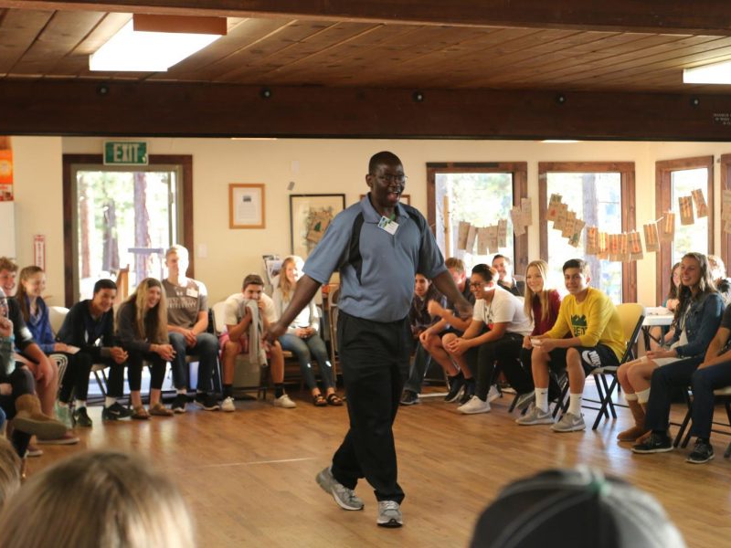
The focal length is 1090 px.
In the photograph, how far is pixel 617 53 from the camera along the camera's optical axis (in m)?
5.75

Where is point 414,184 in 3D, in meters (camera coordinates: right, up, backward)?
(0.49, 0.91, -11.00)

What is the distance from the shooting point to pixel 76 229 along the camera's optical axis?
1022 centimetres

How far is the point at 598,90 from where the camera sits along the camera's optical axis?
7.09 m

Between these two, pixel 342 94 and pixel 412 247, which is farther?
pixel 342 94

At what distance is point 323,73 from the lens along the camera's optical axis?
246 inches

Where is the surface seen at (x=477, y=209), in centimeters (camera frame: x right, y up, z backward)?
(117, 67, -1138)

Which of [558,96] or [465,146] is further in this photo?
[465,146]

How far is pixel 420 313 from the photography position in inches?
362

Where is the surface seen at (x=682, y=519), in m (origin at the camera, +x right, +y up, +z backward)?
(1.37, -1.06, -4.69)

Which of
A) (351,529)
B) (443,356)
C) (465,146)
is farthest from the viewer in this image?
(465,146)

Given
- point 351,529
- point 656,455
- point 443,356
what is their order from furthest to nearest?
1. point 443,356
2. point 656,455
3. point 351,529

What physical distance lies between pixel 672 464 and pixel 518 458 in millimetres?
863

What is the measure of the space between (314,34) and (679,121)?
3.18 meters

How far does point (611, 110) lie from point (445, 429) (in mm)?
2407

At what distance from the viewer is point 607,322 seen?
7.43 metres

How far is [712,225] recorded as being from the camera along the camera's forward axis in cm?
1053

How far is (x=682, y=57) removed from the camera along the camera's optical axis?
19.6 feet

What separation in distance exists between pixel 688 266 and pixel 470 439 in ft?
5.74

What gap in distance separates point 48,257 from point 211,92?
393cm

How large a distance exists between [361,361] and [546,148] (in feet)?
24.0

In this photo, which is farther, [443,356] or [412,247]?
[443,356]

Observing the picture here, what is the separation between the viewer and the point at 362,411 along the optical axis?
4.55 metres
